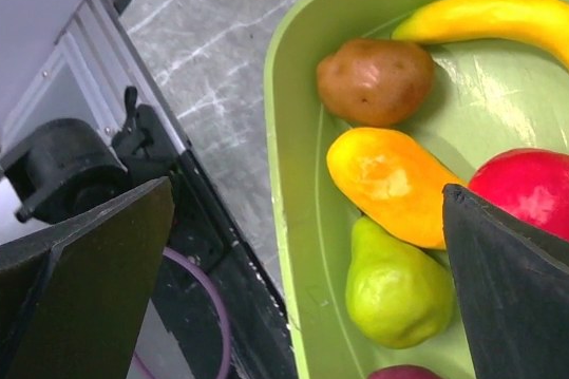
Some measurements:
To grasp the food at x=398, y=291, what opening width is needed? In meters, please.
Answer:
About 0.072 metres, judging by the image.
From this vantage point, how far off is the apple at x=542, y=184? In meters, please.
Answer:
The depth is 0.243 metres.
